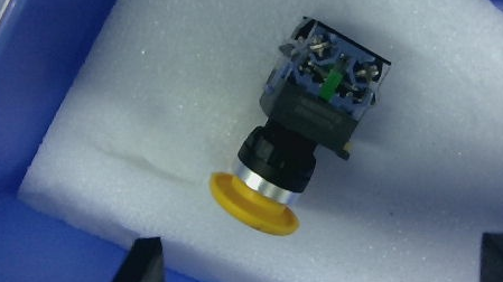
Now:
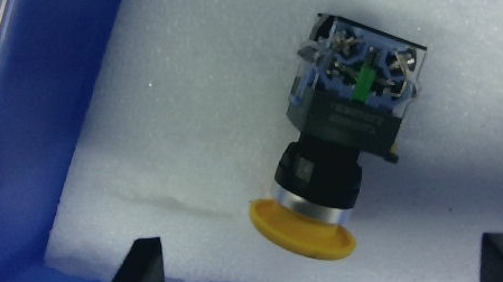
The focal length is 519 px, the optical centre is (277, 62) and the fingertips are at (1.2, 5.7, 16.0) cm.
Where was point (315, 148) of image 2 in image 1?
[277, 133]
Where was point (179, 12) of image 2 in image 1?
out of view
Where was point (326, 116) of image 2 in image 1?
[292, 107]
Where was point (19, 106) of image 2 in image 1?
[24, 50]
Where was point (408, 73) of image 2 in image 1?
[371, 82]
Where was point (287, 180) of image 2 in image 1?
[248, 158]
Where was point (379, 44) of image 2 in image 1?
[350, 52]
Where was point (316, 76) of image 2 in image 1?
[289, 70]
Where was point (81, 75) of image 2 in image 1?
[83, 32]
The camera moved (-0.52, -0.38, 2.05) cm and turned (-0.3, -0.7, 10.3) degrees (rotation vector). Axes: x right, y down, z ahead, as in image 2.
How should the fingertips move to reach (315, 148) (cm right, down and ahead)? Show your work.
In image 1: (277, 133)
Lens distortion: small
Corrected for the turn = (277, 133) rotated by (0.3, 0.7, -10.3) degrees = (296, 129)
Disparity in x = 296 - 315 = -19 px
Pixels from centre = 296 - 277 = 19 px
Depth = (focal length * move right - pixels from centre * move ahead) / disparity = (519 * (-0.52) - 19 * 2.05) / (-19) = (-269.88 - 38.95) / (-19) = -308.83 / (-19) = 16.3 cm
Right of the camera = (x - centre x) * depth / focal length = (315 - 277) * 16.3 / 519 = 1.2 cm
Down from the camera = (y - centre y) * depth / focal length = (148 - 62) * 16.3 / 519 = 2.7 cm
Offset = (right, down, depth) - fingertips = (1.2, 2.7, 16.3) - (1.2, 5.7, 16.0) = (0.0, -3.0, 0.3) cm
Between the fingers? no
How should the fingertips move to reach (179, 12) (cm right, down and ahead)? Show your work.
In image 1: out of view, so can't triangulate
Depth by eye: about 18.6 cm
Right of the camera = (x - centre x) * depth / focal length = (179 - 277) * 18.6 / 519 = -3.5 cm
Down from the camera = (y - centre y) * depth / focal length = (12 - 62) * 18.6 / 519 = -1.8 cm
Offset = (right, down, depth) - fingertips = (-3.5, -1.8, 18.6) - (1.2, 5.7, 16.0) = (-4.7, -7.5, 2.6) cm
Between the fingers? no
